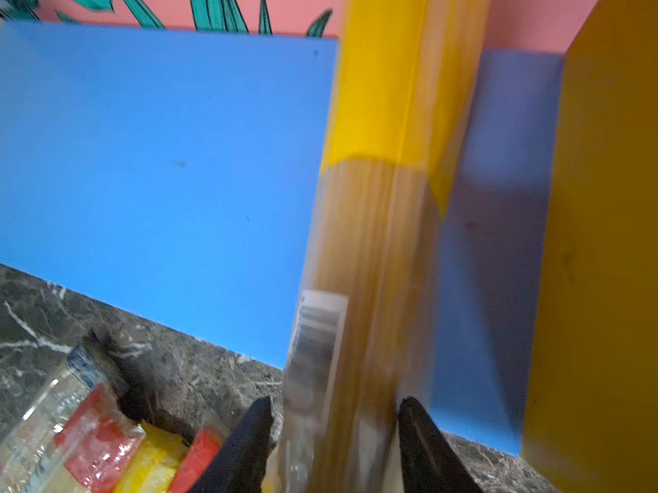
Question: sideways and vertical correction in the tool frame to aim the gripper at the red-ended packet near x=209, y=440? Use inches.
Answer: Left 4.3 in and down 6.2 in

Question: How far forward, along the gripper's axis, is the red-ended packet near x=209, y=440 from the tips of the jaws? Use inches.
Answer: 3.3 in

